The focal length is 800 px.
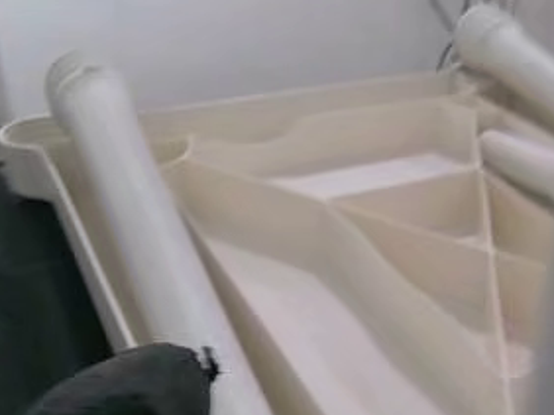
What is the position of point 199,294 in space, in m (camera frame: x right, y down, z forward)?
(-0.030, 0.035, 0.322)

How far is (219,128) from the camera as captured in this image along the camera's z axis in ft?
1.479

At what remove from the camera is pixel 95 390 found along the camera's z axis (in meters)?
0.086

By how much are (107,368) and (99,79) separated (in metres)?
0.354

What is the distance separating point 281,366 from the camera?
0.288m

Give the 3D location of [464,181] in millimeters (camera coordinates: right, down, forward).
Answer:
(97, -13, 406)

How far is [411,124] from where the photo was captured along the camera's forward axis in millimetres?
474

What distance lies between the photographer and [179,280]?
330mm

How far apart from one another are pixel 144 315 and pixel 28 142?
0.525 ft

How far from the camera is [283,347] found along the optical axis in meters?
0.293

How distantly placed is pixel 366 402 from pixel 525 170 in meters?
0.180

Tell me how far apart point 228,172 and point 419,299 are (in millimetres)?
158

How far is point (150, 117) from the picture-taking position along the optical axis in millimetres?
441

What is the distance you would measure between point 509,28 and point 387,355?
0.284m

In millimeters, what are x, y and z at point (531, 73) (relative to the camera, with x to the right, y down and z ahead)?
(150, -79, 462)

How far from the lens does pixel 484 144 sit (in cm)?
43.5

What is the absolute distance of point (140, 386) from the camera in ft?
0.279
